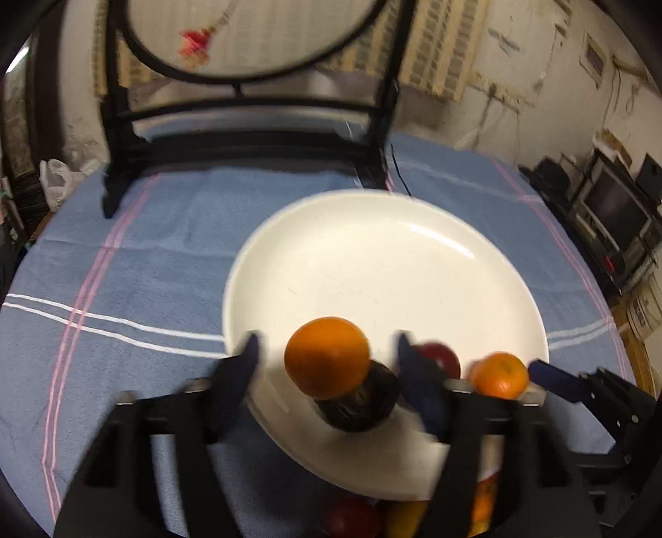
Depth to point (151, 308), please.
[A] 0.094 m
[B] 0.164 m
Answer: [B] 0.164 m
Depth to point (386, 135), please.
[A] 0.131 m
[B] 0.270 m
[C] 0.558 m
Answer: [B] 0.270 m
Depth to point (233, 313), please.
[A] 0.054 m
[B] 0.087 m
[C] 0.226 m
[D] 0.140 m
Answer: [D] 0.140 m
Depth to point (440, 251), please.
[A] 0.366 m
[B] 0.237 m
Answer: [B] 0.237 m
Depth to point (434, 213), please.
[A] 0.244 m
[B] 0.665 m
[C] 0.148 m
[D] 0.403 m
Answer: [A] 0.244 m
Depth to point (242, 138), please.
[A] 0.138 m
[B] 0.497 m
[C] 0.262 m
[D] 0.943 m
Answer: [C] 0.262 m
